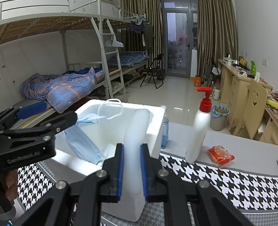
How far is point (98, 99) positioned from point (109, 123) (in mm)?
2056

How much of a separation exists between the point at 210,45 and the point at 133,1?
251.5 centimetres

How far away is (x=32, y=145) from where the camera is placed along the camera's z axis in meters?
0.09

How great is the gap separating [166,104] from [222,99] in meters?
1.13

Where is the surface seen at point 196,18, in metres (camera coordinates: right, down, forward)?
(1.595, -2.535, 2.695)

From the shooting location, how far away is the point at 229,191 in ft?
0.75

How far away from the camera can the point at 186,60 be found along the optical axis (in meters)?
3.44

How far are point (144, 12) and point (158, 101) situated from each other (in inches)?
106.10

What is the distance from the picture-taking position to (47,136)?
3.99 inches

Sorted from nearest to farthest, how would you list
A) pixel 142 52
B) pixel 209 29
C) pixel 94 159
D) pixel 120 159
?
pixel 120 159 → pixel 94 159 → pixel 209 29 → pixel 142 52

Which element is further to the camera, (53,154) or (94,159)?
(94,159)

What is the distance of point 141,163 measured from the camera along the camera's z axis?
0.331 ft

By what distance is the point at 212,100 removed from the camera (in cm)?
236.2

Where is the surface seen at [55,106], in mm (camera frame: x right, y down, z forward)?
(-884, -70, 1216)

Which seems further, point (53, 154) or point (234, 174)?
point (234, 174)

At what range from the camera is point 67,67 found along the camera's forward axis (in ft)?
7.44

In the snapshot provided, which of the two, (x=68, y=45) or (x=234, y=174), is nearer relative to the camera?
(x=234, y=174)

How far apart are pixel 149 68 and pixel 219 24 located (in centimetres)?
228.8

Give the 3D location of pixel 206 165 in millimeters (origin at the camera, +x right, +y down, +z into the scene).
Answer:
(187, 141, 313)

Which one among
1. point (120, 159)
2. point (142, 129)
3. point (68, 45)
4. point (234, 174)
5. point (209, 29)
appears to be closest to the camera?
point (120, 159)

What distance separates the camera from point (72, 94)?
1292 millimetres

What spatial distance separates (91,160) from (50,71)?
8.072 feet

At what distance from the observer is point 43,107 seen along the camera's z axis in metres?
0.19
